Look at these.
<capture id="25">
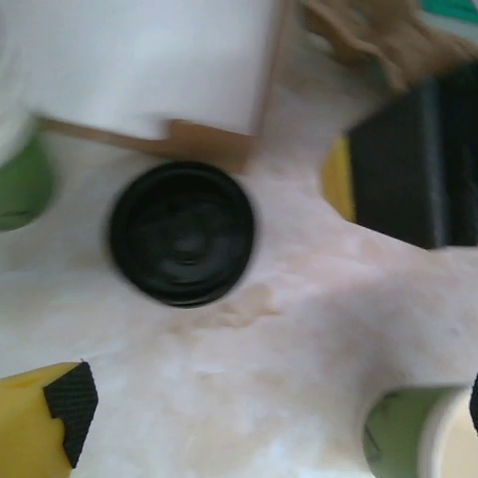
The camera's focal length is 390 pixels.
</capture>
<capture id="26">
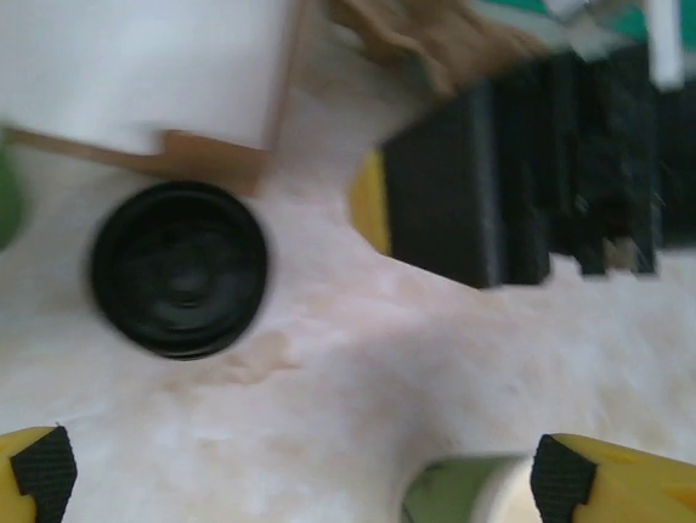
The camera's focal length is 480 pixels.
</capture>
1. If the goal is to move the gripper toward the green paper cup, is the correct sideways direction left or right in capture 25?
right
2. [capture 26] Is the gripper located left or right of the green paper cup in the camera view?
left
